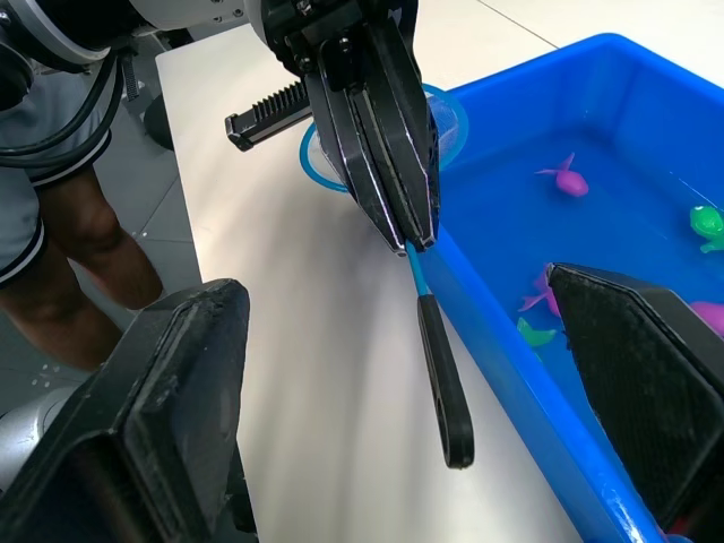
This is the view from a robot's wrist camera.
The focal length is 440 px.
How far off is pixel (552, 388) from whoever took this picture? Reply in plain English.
16.5 centimeters or so.
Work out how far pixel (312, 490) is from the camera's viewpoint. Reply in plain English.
Pixel (312, 490) sits about 22.6 centimeters away.
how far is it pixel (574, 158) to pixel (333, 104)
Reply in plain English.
approx 23.8 centimeters
